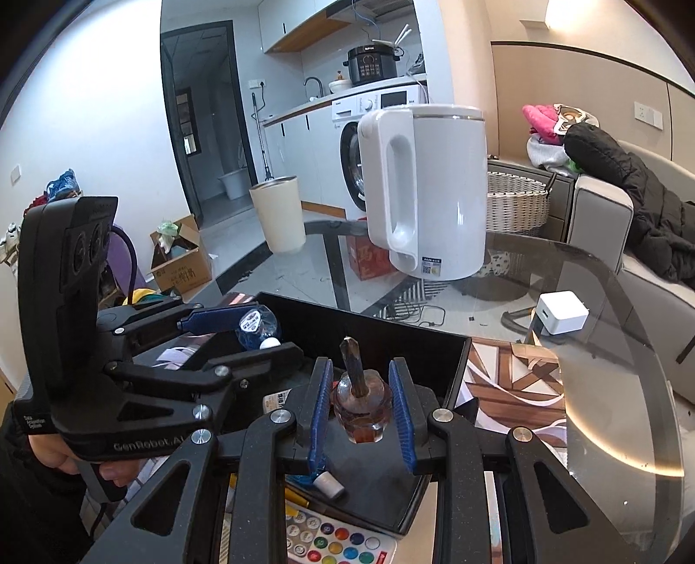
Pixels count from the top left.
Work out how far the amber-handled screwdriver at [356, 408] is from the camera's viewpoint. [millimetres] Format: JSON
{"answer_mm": 107}

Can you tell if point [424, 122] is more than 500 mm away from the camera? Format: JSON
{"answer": false}

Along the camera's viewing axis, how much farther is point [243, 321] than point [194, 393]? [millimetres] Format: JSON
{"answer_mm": 71}

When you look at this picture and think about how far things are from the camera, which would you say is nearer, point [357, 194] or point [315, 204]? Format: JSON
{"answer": "point [357, 194]"}

